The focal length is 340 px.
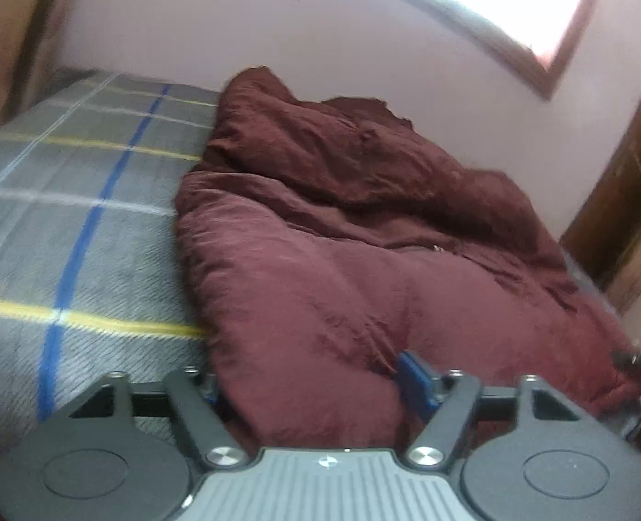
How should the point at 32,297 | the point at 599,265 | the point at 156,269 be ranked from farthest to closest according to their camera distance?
the point at 599,265
the point at 156,269
the point at 32,297

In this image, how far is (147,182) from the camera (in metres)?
0.26

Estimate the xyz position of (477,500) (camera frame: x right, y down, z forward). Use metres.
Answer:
(0.027, 0.041, 0.043)

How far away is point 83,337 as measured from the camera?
12.8 cm

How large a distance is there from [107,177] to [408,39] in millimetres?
634

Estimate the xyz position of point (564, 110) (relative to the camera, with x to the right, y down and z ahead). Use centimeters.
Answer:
(71.4, -45.6, 75.5)

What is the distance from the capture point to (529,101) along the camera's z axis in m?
0.72

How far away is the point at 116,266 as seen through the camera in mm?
172

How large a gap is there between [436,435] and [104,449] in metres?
0.07

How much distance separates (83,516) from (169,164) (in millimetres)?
313

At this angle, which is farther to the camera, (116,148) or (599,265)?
(599,265)

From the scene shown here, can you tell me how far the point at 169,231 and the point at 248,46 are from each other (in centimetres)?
50.2

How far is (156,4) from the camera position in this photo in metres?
0.44

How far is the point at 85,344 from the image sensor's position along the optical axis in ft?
0.41

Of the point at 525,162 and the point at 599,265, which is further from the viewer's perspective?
the point at 599,265

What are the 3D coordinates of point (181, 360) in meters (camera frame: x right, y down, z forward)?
(-0.064, 0.045, 0.143)

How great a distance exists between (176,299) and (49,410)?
0.298 ft

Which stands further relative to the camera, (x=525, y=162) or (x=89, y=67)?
(x=525, y=162)

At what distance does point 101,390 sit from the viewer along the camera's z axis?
78 millimetres

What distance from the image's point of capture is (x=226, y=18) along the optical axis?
1.629 ft

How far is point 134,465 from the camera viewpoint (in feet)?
0.17

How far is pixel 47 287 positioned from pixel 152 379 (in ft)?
0.27

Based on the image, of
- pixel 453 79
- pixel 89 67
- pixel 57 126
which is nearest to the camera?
pixel 57 126
